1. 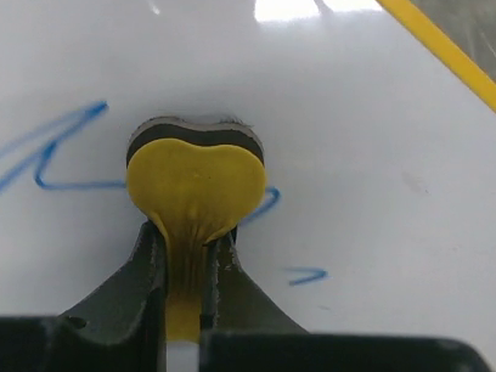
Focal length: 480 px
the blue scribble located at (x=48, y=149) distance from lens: 13.0 centimeters
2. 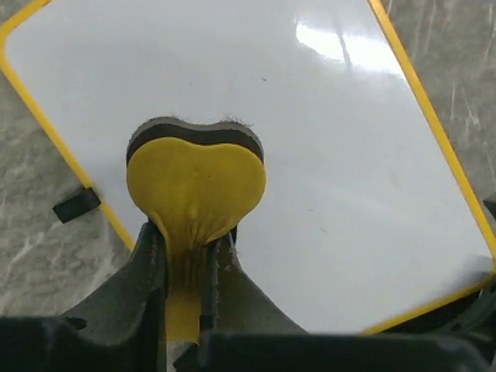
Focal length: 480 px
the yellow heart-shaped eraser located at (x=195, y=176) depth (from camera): 12.5 centimeters
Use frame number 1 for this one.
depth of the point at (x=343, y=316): 16.0 centimeters
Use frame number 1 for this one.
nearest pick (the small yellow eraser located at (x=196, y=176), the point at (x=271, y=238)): The small yellow eraser located at (x=196, y=176)
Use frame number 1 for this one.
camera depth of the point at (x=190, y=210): 12.3 centimeters
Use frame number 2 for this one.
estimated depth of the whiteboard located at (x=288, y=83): 27.6 centimeters
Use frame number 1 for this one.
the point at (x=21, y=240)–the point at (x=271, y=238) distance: 7.6 centimeters
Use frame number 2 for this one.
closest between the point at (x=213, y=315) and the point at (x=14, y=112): The point at (x=213, y=315)
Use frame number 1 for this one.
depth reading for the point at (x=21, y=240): 13.8 centimeters
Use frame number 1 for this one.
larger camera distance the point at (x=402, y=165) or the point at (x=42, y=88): The point at (x=402, y=165)
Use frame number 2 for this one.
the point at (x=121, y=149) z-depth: 29.5 centimeters
